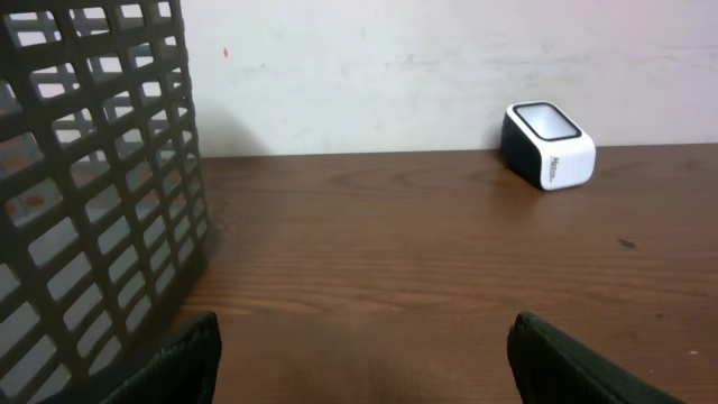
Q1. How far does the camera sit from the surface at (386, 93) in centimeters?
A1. 56.9

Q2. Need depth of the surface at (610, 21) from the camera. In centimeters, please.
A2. 51.8

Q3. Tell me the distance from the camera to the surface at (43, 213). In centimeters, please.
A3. 17.0

